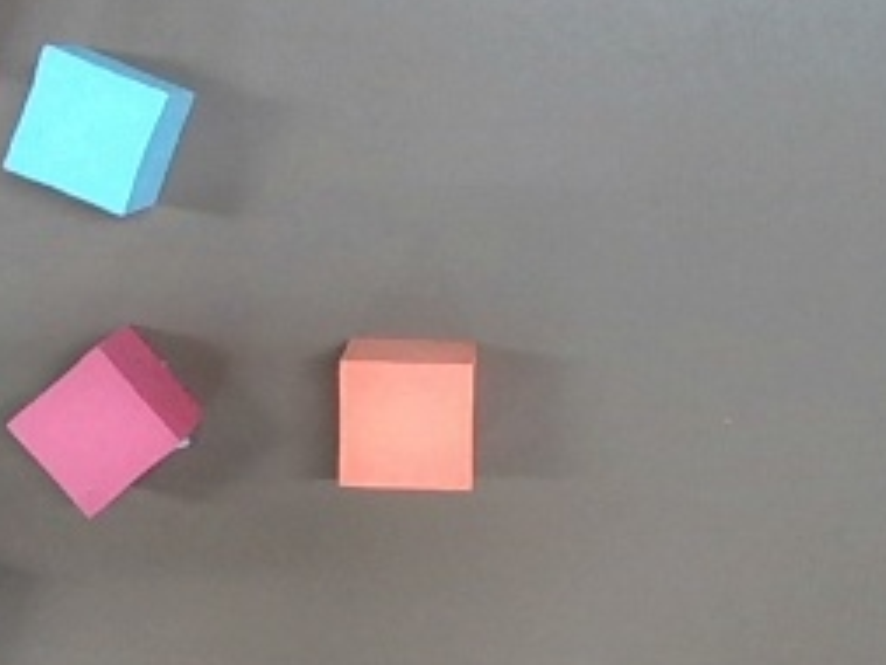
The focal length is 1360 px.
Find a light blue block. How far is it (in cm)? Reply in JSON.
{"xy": [99, 127], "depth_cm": 60.0}
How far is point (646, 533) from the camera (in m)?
0.688
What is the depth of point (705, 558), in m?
0.689
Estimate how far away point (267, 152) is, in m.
0.661
